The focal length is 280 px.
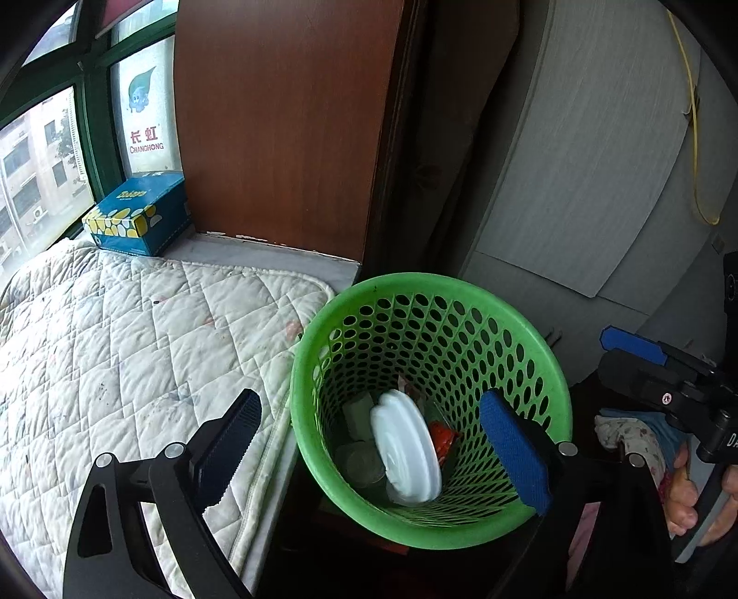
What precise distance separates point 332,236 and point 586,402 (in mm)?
1053

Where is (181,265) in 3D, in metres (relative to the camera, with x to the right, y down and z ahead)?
(-0.278, -0.072, 0.353)

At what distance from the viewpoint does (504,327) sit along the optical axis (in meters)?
0.300

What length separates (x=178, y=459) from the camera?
60mm

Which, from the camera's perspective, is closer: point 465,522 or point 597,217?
point 465,522

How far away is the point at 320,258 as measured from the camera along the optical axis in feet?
1.294

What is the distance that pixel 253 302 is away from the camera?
12.64 inches

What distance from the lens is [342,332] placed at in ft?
0.943

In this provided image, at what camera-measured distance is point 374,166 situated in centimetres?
28.7

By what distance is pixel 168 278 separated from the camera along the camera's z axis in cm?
32.9

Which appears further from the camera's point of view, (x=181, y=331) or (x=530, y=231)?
(x=530, y=231)

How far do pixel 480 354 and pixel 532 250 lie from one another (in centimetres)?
34.5

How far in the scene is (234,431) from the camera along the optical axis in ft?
0.278

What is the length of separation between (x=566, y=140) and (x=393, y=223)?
1.498ft

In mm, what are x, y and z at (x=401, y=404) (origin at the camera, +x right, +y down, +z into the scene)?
(40, 110, 330)

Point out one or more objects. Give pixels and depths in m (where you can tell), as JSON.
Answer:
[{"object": "blue tissue box", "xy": [138, 216], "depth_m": 0.300}, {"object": "green basket", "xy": [549, 368], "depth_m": 0.252}, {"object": "white plastic lid", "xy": [405, 449], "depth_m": 0.307}, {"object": "window sticker", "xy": [146, 112]}]

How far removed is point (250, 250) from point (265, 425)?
26.5 cm

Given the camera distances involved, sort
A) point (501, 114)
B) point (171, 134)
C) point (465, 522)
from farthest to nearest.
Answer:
1. point (171, 134)
2. point (501, 114)
3. point (465, 522)
